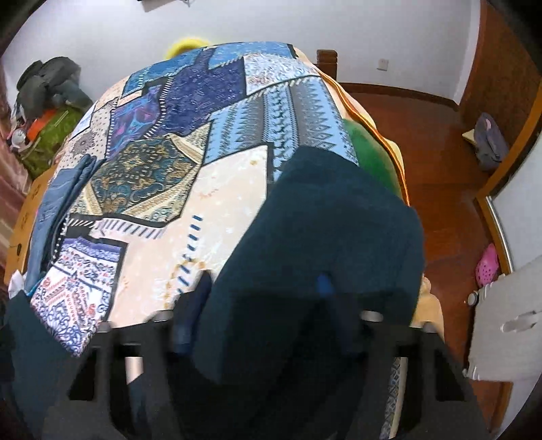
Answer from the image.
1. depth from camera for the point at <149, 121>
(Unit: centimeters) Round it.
It's 38cm away.
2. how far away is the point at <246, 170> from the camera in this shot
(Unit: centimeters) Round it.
It's roughly 21cm from the lens.
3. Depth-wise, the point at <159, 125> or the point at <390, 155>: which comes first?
The point at <390, 155> is closer to the camera.
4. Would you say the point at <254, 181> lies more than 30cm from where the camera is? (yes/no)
No
